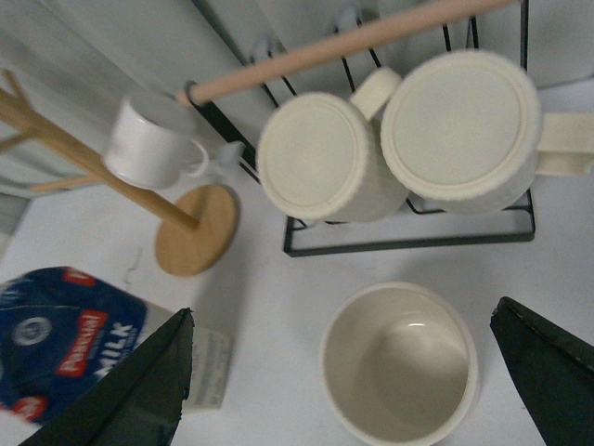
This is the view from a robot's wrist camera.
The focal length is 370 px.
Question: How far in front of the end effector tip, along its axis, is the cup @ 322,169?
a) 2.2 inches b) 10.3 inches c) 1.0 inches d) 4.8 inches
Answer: d

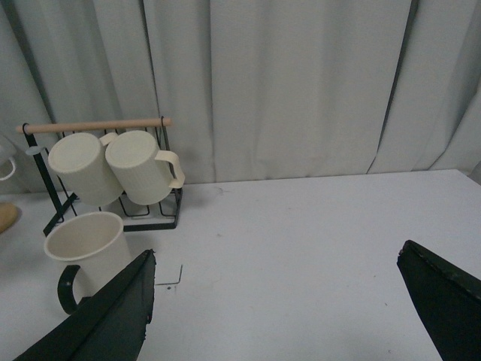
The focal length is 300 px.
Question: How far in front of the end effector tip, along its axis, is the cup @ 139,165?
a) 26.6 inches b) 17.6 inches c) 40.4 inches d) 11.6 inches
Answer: d

